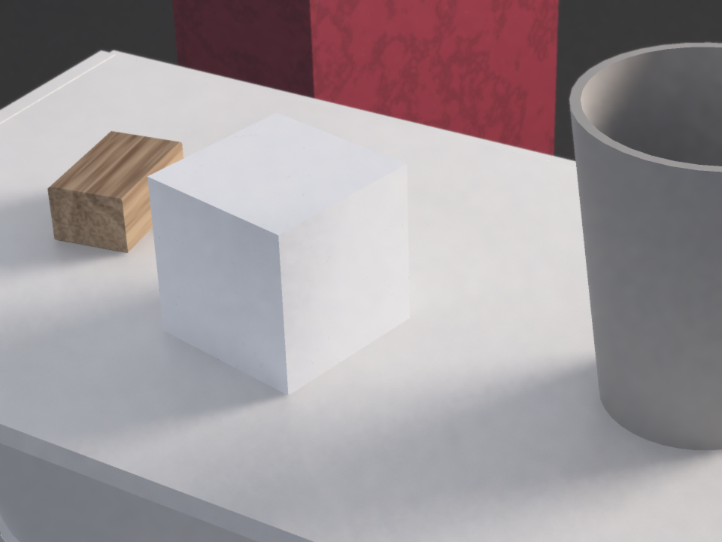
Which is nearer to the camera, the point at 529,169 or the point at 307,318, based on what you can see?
the point at 307,318

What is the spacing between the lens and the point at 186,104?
700 millimetres

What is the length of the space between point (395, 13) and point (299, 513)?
1.435 meters

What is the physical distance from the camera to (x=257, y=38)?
1.832 meters

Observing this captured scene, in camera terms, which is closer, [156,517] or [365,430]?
[365,430]

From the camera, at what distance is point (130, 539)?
0.673m

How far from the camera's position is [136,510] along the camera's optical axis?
2.254 ft

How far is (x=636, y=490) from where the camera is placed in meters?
0.484

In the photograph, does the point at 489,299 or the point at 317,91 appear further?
the point at 317,91

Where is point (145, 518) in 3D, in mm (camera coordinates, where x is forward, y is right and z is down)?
(684, -84, 96)

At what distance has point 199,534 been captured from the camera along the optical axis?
26.58 inches

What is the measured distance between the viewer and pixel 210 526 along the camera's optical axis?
679 millimetres

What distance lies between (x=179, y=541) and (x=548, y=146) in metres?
1.585

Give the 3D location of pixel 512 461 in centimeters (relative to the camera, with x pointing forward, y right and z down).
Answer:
(49.6, 4.3, 5.4)

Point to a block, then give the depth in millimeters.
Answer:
(110, 191), 595 millimeters

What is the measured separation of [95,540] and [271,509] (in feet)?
0.672

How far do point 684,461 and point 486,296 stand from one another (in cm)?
10.2

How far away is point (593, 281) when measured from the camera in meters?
0.492
